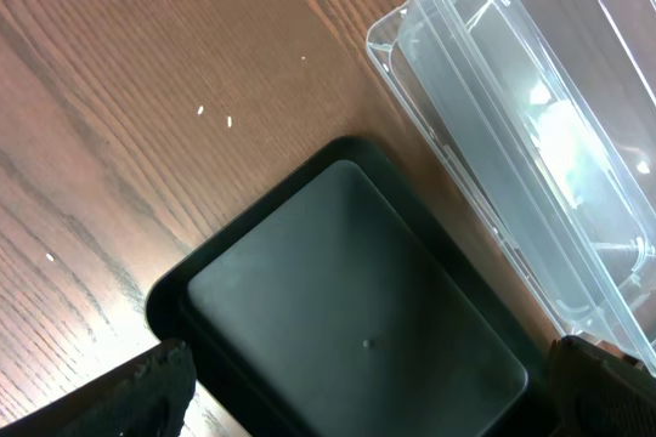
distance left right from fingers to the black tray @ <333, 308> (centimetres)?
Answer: The arm's lateral step to align the jaws with the black tray @ <333, 308> is 2.7 centimetres to the left.
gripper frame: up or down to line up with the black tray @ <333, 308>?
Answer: For pointing at the black tray @ <333, 308>, the required vertical shift in the gripper's frame is down.
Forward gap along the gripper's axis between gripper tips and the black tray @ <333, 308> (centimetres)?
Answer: The black tray @ <333, 308> lies ahead of the gripper tips, along the gripper axis, by 16.9 centimetres.
